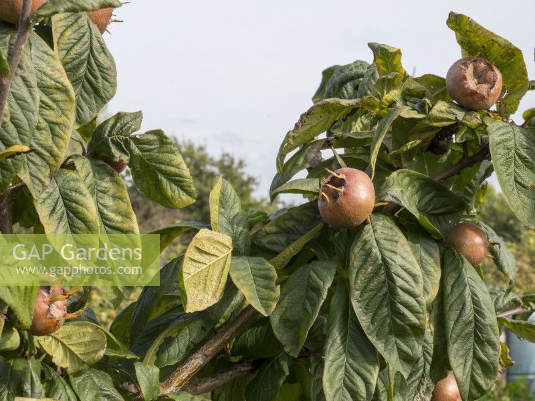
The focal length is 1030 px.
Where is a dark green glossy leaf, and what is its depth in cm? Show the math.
Pixel: (388, 292)
Edge pixels: (373, 214), (404, 375)
Size in the image = sqrt((404 - 373)^2 + (375 - 214)^2) = 164 px
Physical size: about 11.1 cm
Distance = focal length * physical size / size in the image = 1030 * 11.1 / 164 = 69.7 cm
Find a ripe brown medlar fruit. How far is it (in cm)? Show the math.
Pixel: (346, 198)
Edge pixels: (334, 227), (358, 170)
Size in the image = sqrt((358 - 334)^2 + (227 - 170)^2) = 62 px
Physical size: about 4.3 cm
Distance = focal length * physical size / size in the image = 1030 * 4.3 / 62 = 71.4 cm
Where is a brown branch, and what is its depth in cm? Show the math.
Pixel: (449, 173)
Edge pixels: (384, 212), (489, 149)
Size in the image = sqrt((489 - 384)^2 + (212 - 149)^2) = 122 px
Physical size: about 9.5 cm
Distance = focal length * physical size / size in the image = 1030 * 9.5 / 122 = 80.2 cm
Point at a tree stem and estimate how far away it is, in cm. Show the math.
Pixel: (207, 351)
Edge pixels: (160, 394), (254, 309)
Size in the image = sqrt((254 - 160)^2 + (394 - 309)^2) = 127 px
Physical size: about 9.2 cm
Distance = focal length * physical size / size in the image = 1030 * 9.2 / 127 = 74.6 cm
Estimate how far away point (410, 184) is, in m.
0.751
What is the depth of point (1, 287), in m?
0.634
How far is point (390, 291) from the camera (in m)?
0.701
